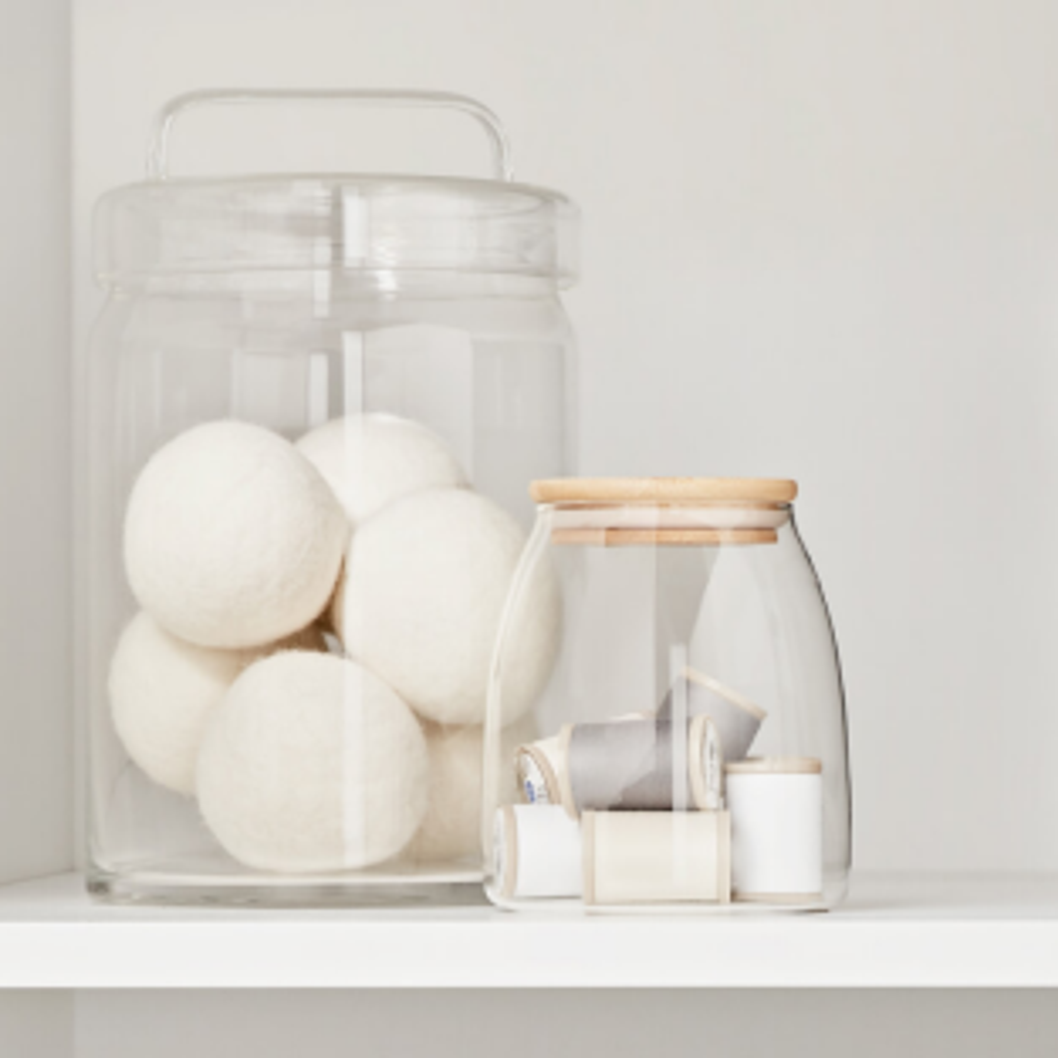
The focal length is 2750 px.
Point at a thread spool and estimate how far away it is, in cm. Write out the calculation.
Location: (640, 765)
Edge pixels: (559, 775), (721, 765)
Size in the image = √((721 − 559)² + (775 − 765)²) = 162 px
Actual size ≈ 4.9 cm
Distance = focal length × actual size / size in the image = 2750 × 4.9 / 162 = 83.2 cm
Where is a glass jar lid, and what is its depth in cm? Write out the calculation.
Location: (332, 211)
Edge pixels: (96, 211), (576, 214)
Size in the image = √((576 − 96)² + (214 − 211)²) = 480 px
Actual size ≈ 15.5 cm
Distance = focal length × actual size / size in the image = 2750 × 15.5 / 480 = 88.8 cm
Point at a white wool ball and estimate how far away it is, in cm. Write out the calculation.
Location: (444, 606)
Edge pixels: (383, 512), (515, 718)
Size in the image = √((515 − 383)² + (718 − 512)²) = 245 px
Actual size ≈ 7.7 cm
Distance = focal length × actual size / size in the image = 2750 × 7.7 / 245 = 86.4 cm
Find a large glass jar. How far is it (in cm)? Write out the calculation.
Location: (309, 518)
Edge pixels: (255, 897), (370, 92)
Size in the image = √((370 − 255)² + (897 − 92)²) = 813 px
Actual size ≈ 25.7 cm
Distance = focal length × actual size / size in the image = 2750 × 25.7 / 813 = 86.9 cm
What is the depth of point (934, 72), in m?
1.079
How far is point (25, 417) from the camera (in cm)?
100.6
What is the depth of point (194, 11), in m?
1.098
